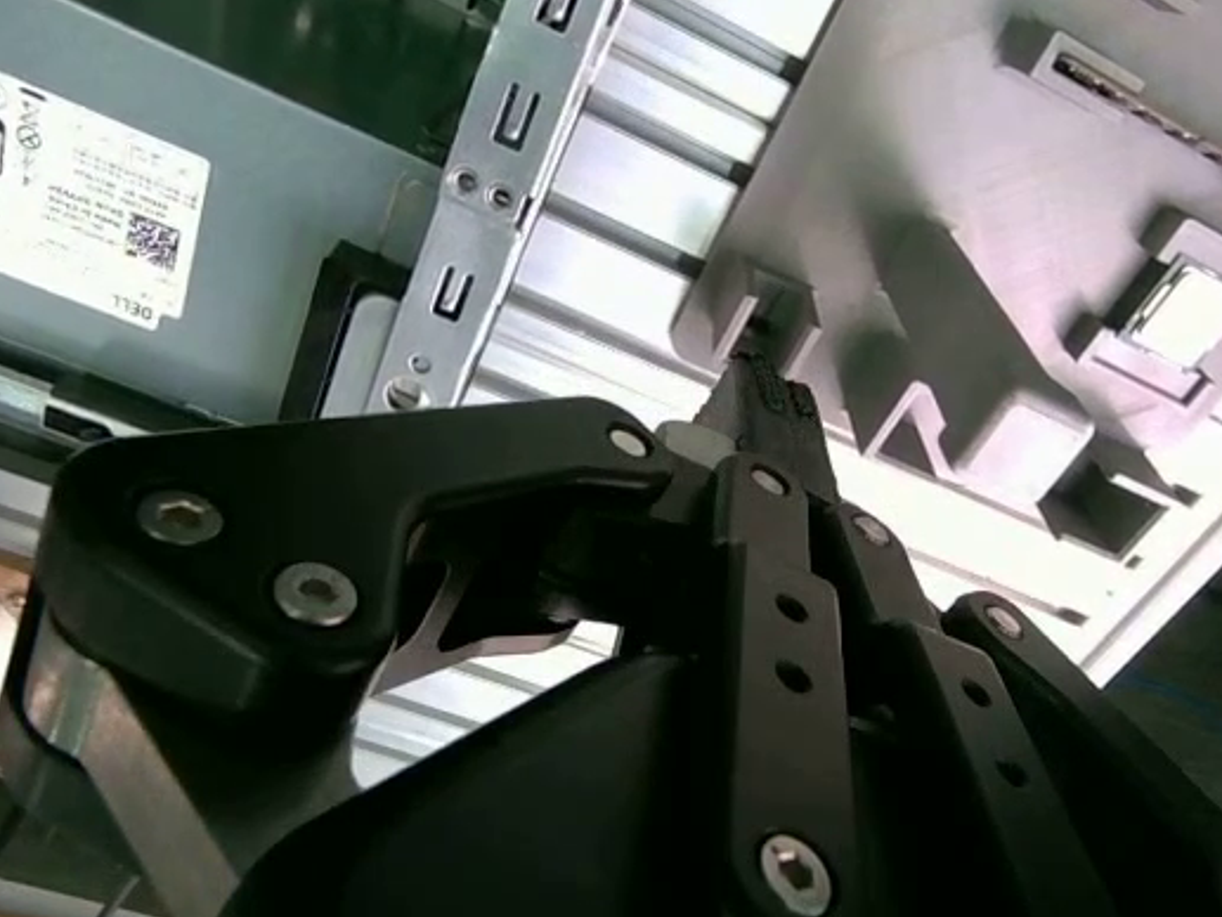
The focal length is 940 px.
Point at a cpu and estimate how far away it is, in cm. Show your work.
Pixel: (1187, 308)
Edge pixels: (1159, 355), (1212, 275)
Size in the image = √((1212 − 1159)² + (355 − 275)²) = 96 px
True size ≈ 3.4 cm
Depth = focal length × true size / size in the image = 940 × 3.4 / 96 = 33.3 cm
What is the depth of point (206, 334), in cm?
20.4
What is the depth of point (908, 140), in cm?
33.1
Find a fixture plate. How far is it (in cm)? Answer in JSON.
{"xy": [998, 154], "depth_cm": 33.3}
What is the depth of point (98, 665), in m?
0.074
